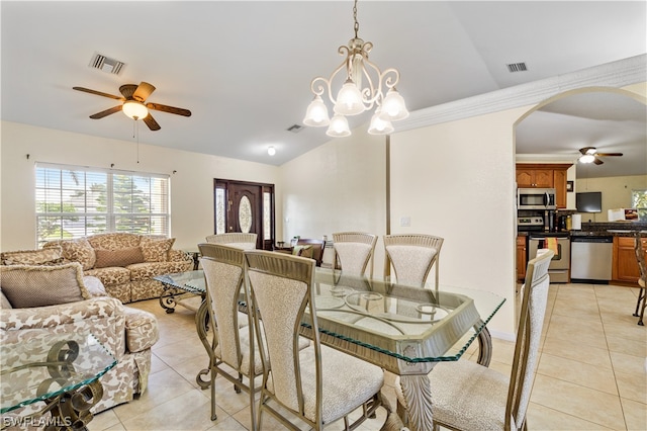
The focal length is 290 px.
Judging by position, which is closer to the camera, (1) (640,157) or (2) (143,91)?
(2) (143,91)

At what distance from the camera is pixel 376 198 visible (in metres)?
5.45

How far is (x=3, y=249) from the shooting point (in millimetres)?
3773

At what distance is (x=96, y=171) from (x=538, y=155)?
7.82 m

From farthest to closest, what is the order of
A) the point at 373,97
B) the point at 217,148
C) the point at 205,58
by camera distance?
1. the point at 217,148
2. the point at 205,58
3. the point at 373,97

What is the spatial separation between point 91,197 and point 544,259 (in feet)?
18.6

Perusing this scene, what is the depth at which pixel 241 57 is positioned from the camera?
316 cm

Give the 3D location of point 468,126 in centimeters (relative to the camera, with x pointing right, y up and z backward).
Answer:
(159, 97, -318)

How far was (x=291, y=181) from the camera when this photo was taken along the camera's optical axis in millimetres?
6828

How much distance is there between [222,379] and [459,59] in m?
3.90

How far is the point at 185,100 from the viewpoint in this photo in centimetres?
386

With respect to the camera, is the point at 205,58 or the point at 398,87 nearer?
the point at 205,58

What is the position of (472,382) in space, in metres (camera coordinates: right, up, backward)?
(0.68, -0.77, -1.32)

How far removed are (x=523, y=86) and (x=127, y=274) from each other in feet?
17.5

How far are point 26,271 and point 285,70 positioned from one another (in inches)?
119

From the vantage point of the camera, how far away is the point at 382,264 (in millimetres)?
4988

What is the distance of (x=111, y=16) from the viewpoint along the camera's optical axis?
7.95ft

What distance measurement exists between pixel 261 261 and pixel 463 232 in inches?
107

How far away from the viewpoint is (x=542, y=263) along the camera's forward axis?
1112mm

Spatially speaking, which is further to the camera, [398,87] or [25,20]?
[398,87]

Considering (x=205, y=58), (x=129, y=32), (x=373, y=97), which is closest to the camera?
(x=373, y=97)

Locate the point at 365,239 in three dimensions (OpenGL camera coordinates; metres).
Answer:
(0.40, -0.23, -2.76)

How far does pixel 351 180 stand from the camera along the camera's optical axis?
5.79m
